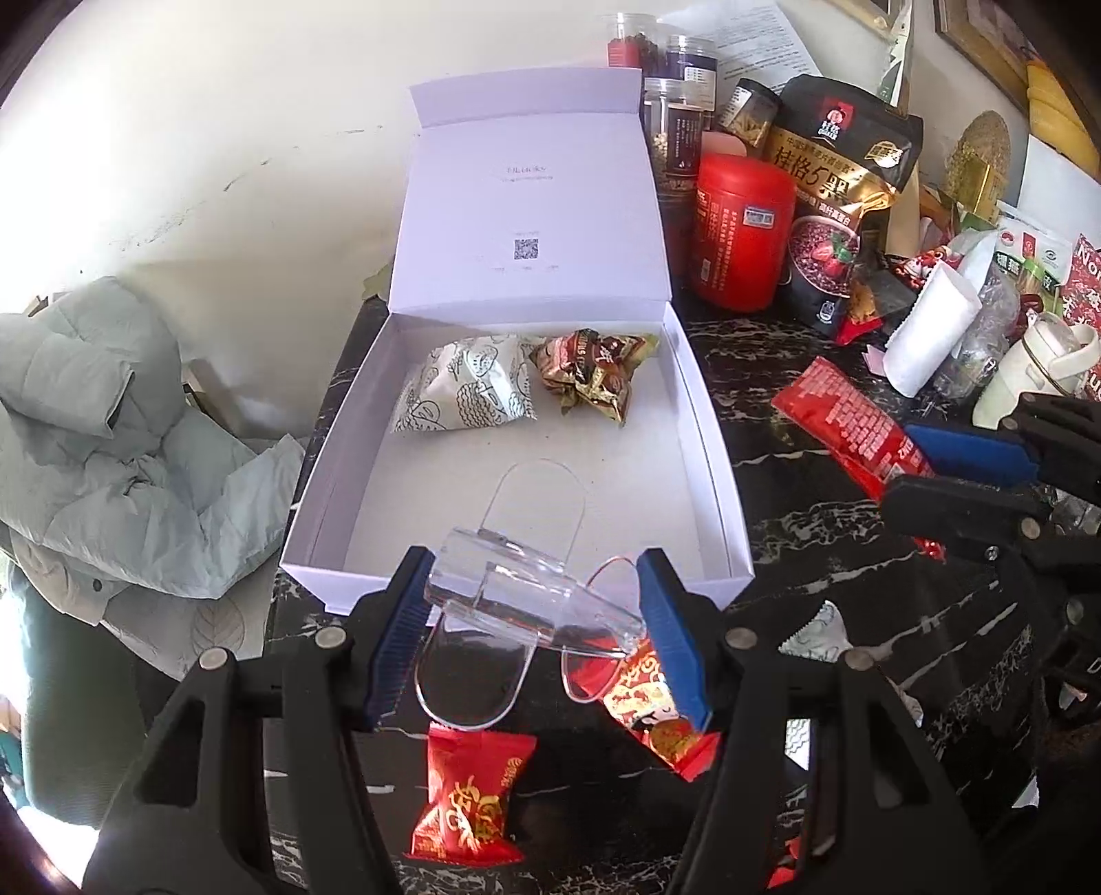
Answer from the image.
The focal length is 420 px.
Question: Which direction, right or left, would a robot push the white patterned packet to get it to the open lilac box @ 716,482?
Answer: right

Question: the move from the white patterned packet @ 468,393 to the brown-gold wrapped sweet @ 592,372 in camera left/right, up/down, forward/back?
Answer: 80 millimeters right; 12 millimeters up; 9 millimeters back

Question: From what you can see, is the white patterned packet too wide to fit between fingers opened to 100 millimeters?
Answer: nope

